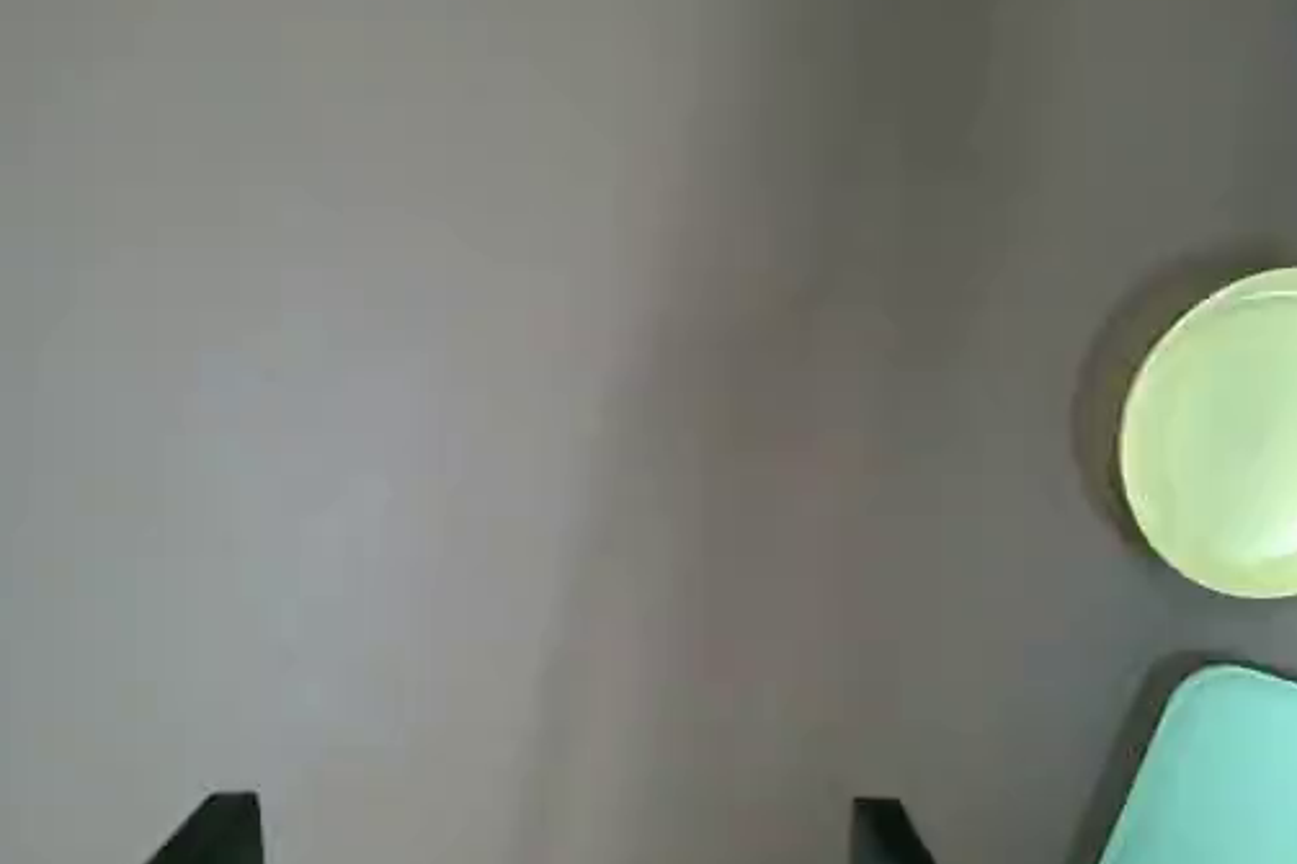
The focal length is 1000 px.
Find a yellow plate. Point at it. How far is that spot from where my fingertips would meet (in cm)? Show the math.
Where the fingertips would meet: at (562, 813), depth ≈ 15.6 cm
Yellow plate: at (1277, 421), depth ≈ 56.5 cm
Ahead = object depth − fingertip depth = 56.5 − 15.6 = 40.9 cm
Right of the fingertips ≈ 38.6 cm
Down from the fingertips ≈ -8.9 cm
Distance = √(ahead² + right² + down²) = √(40.9² + 38.6² + (-8.9)²) = 56.9 cm
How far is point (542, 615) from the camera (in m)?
0.57
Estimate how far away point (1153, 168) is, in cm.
54.2
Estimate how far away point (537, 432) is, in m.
0.55
